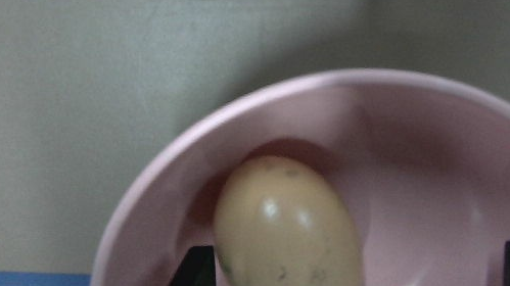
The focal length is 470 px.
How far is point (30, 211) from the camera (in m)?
0.17
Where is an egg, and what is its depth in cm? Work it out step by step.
Position in the image: (284, 252)
Endpoints: (215, 242), (360, 242)
Apparent span = 360 - 215 = 145 px
Physical span ~ 4.4 cm
Depth = focal length * physical span / apparent span = 470 * 4.4 / 145 = 14.3 cm
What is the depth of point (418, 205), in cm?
16.4
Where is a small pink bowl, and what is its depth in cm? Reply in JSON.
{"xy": [449, 176], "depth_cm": 15.7}
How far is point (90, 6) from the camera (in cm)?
15.1
